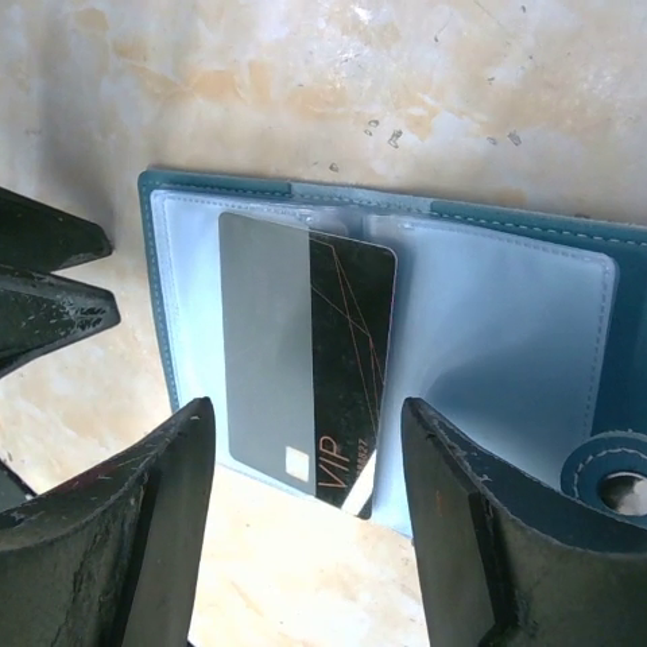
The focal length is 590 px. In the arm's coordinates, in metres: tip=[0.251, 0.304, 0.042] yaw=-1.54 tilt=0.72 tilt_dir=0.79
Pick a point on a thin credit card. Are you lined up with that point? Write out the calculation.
Thin credit card: pixel (305, 279)
Where the gripper would land, going straight down: (336, 385)
Error right in the image ≈ -0.009 m
Error up in the image ≈ 0.029 m
Image right, in the arm's axes = (cos(yaw), sin(yaw)) = (cos(-1.54), sin(-1.54)) = (0.031, -1.000)
Image up, in the arm's axes = (-sin(yaw), cos(yaw)) = (1.000, 0.031)
Move = error right × image right + error up × image up = -0.009 × (0.031, -1.000) + 0.029 × (1.000, 0.031) = (0.029, 0.010) m
Goal = tip + move = (0.251, 0.304) + (0.029, 0.010) = (0.280, 0.314) m
Distance to move = √(0.029² + 0.010²) = 0.031 m
Lined up (within 0.02 m)? 0.031 ≥ 0.02, so no
